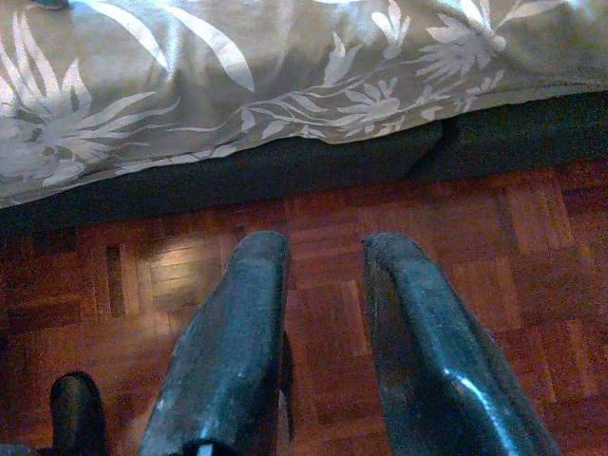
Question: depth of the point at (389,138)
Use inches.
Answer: It's 19.2 inches away.

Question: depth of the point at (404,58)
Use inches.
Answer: It's 13.5 inches away.

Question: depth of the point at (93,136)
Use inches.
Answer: It's 13.9 inches away.

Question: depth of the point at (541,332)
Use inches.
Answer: It's 28.5 inches away.

